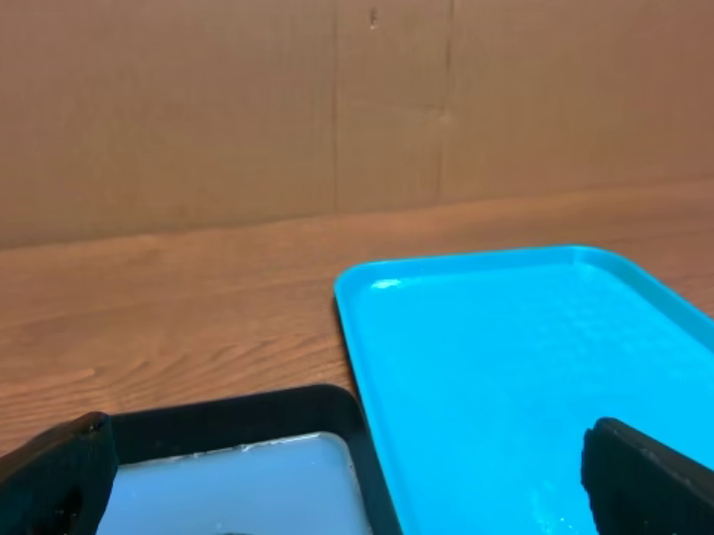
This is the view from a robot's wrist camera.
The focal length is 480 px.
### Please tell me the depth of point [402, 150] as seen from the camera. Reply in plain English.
Seen from the camera, point [402, 150] lies at a depth of 0.632 m.

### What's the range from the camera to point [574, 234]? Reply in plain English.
Point [574, 234] has a depth from the camera of 0.590 m.

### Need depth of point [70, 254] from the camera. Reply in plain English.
The estimated depth of point [70, 254] from the camera is 0.538 m.

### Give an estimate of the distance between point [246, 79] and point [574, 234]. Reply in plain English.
A straight line from point [246, 79] to point [574, 234] would be 0.430 m long.

